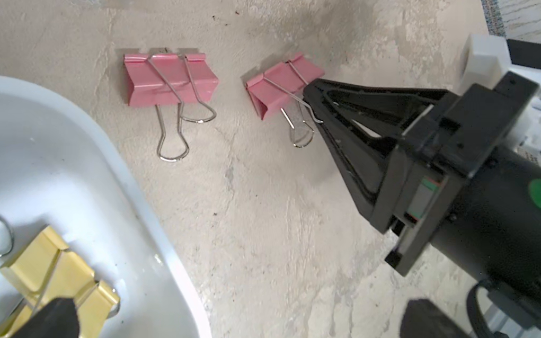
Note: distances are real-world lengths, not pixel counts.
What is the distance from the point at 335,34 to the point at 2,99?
0.236m

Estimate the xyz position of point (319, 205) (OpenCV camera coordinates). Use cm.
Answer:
(3.5, 2.4, 27.4)

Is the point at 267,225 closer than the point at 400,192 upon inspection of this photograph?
No

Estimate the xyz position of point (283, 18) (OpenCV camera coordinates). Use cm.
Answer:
(0.9, -10.5, 25.1)

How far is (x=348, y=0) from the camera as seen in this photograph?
291mm

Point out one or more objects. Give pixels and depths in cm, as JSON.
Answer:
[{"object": "pink binder clip", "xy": [275, 81], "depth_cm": 24.1}, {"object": "storage box", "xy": [158, 246], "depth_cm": 14.3}]

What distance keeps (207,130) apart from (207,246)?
0.217 ft

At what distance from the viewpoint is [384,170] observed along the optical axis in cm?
19.1

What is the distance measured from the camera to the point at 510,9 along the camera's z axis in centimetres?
45.8

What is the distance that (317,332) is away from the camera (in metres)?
0.275

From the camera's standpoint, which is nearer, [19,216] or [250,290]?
[19,216]

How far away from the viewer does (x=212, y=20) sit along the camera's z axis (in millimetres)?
218

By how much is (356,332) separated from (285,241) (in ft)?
0.323

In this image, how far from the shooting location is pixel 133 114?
0.626ft

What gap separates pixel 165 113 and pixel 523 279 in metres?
0.184

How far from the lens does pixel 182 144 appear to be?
0.209 m

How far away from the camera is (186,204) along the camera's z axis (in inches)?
8.33

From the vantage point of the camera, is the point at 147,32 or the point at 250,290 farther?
the point at 250,290
